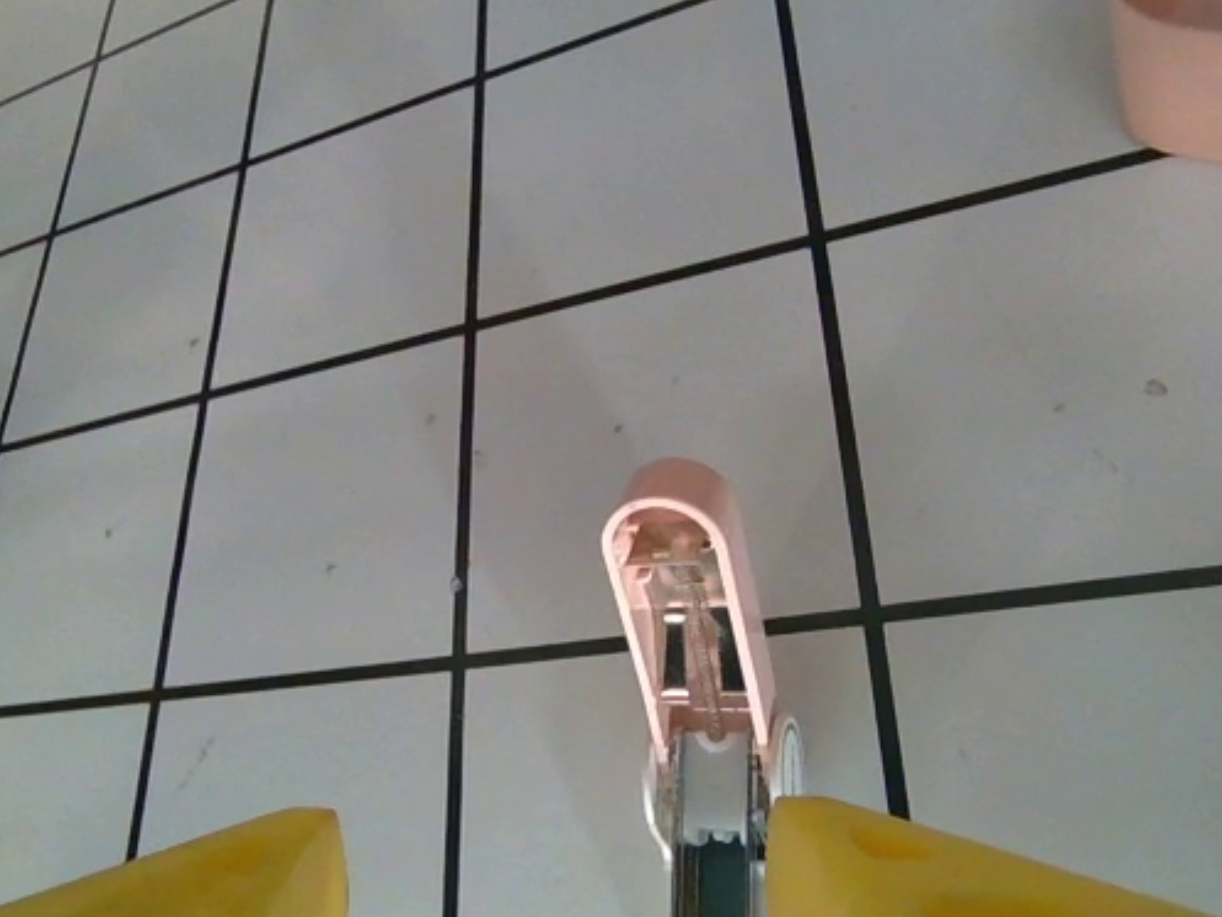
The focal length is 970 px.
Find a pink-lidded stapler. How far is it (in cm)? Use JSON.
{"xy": [724, 753], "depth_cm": 18.6}
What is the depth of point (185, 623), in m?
0.288
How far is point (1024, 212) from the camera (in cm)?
22.7
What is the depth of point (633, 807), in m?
0.213
